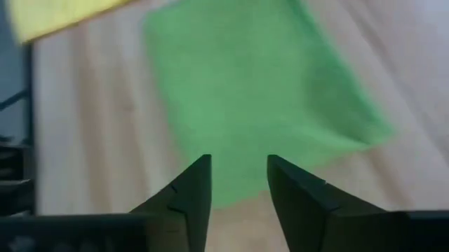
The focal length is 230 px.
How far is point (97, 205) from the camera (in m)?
0.225
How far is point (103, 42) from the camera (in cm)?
27.9
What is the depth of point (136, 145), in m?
0.227
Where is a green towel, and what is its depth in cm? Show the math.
Location: (264, 97)
Edges: (168, 119), (331, 49)
Size in pixels = sqrt((331 - 168)**2 + (119 - 49)**2) = 177 px
True size ~ 15.8 cm
Depth = focal length * true size / size in pixels = 230 * 15.8 / 177 = 20.5 cm
